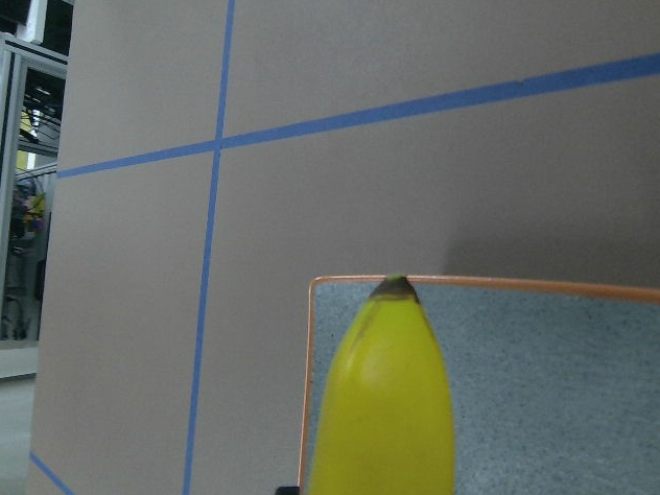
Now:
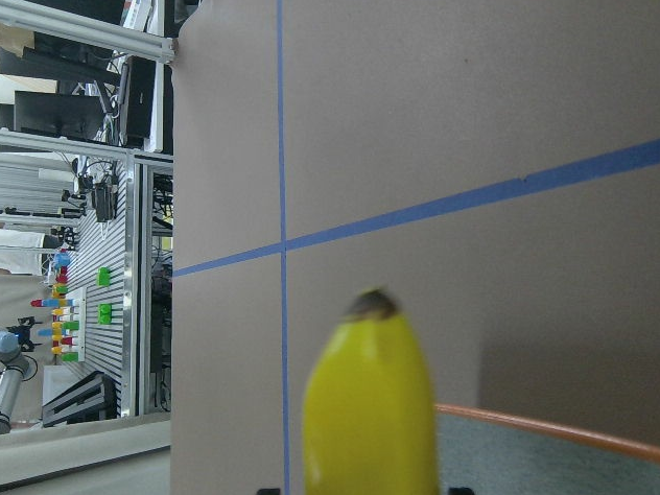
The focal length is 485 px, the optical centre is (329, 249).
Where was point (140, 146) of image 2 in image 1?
[13, 32]
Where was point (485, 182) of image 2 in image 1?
[477, 82]
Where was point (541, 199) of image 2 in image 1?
[536, 102]
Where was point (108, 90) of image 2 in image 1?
out of view
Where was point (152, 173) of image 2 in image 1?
[26, 68]
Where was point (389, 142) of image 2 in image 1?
[369, 37]
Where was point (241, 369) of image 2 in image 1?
[145, 278]
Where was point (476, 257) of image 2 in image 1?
[456, 157]
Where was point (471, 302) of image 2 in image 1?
[444, 202]
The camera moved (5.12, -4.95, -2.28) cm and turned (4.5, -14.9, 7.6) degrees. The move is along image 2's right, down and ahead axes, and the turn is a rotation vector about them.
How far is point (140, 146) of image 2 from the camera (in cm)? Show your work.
Match in image 1: (13, 32)
Lens distortion: small
Corrected for the turn = (13, 32) rotated by (-4.5, 14.9, -7.6) degrees = (156, 129)
Shift in y = 129 - 146 = -17 px
Pixels from centre = 129 - 249 = -120 px
Depth = (focal length · move down - pixels from centre · move ahead) / shift = (485 · (-4.95) - (-120) · (-2.28)) / (-17) = (-2400.75 - 273.6) / (-17) = -2674.35 / (-17) = 157.3 cm
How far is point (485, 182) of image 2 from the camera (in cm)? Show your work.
Match in image 1: (477, 82)
Lens distortion: small
Corrected for the turn = (477, 82) rotated by (-4.5, 14.9, -7.6) degrees = (599, 79)
Shift in x = 599 - 485 = 114 px
Pixels from centre = 599 - 329 = 270 px
Depth = (focal length · move right - pixels from centre · move ahead) / shift = (485 · 5.12 - 270 · (-2.28)) / 114 = (2483.2 - (-615.6)) / 114 = 3098.8 / 114 = 27.2 cm
